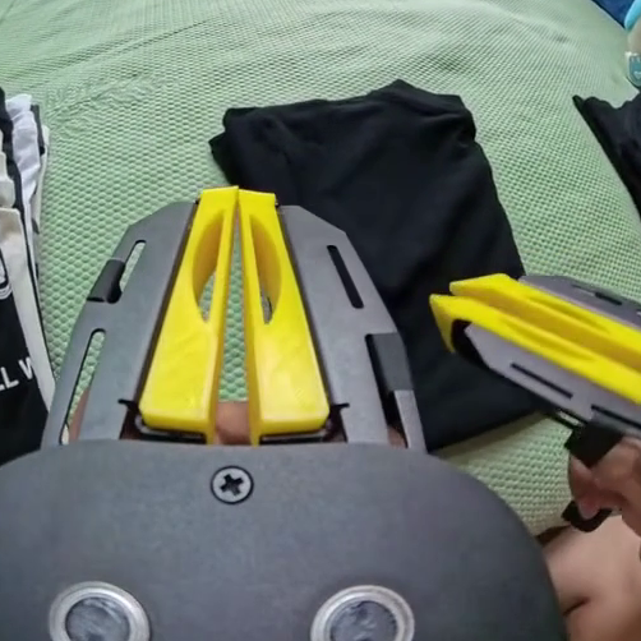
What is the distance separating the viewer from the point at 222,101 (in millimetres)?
341

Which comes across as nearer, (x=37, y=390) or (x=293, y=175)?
(x=37, y=390)

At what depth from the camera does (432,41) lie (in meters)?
0.439

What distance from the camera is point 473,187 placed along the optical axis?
0.361m

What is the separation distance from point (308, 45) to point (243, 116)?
7.26 inches

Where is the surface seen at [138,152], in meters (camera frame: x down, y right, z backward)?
(-0.166, -0.184, -0.302)

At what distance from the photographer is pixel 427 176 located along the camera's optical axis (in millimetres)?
355

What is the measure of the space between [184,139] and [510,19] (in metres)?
0.725

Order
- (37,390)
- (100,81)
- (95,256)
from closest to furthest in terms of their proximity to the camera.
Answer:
(37,390), (95,256), (100,81)

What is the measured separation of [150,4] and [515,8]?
0.797 metres

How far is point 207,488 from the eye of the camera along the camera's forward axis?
0.056 meters

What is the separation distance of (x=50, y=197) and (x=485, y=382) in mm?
453

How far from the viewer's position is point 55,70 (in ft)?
1.026

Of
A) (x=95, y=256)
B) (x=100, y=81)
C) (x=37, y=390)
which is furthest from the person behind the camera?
(x=100, y=81)

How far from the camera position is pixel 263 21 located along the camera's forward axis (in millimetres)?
391

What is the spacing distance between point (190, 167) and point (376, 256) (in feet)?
0.656

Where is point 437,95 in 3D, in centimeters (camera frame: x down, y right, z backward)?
(-25.9, 15.7, -37.3)

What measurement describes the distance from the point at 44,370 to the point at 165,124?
0.280 metres

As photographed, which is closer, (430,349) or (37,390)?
(37,390)

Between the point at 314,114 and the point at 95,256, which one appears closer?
the point at 95,256

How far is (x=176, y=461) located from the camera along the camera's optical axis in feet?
0.187

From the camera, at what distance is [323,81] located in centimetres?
37.7

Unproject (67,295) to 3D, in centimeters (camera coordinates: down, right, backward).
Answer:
(-1.0, -21.5, -25.8)
